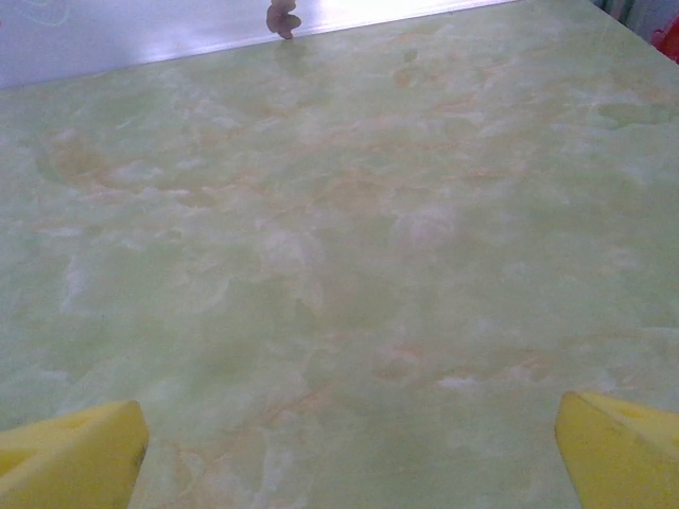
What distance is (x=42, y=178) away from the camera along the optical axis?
0.969 ft

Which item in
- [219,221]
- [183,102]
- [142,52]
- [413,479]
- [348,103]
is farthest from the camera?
[142,52]

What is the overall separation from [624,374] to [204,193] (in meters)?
0.24

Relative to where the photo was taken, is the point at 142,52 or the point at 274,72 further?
the point at 142,52

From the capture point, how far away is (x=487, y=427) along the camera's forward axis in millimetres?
149

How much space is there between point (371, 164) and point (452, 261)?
89 mm

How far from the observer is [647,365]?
156 mm

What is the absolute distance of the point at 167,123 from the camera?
32.5 centimetres

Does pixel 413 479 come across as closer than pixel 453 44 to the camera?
Yes

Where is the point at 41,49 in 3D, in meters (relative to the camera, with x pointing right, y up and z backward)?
(-0.291, 0.199, -0.396)

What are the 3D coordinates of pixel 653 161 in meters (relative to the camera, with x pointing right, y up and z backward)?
(0.173, 0.052, -0.227)

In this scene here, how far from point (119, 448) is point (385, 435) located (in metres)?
0.10

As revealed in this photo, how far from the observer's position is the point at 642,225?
19.9 cm

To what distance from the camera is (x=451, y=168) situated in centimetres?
24.5

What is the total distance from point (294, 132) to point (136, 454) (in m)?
0.24

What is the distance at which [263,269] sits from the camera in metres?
0.21

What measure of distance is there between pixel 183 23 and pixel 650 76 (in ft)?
1.29

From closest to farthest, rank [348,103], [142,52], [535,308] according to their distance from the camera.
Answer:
[535,308] < [348,103] < [142,52]

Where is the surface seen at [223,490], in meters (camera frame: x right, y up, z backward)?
(-0.042, -0.084, -0.146)

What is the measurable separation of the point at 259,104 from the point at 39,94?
23.9cm

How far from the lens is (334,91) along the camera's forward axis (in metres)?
0.32

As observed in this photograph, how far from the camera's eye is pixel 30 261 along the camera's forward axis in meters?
0.24

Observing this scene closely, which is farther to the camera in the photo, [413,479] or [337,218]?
[337,218]
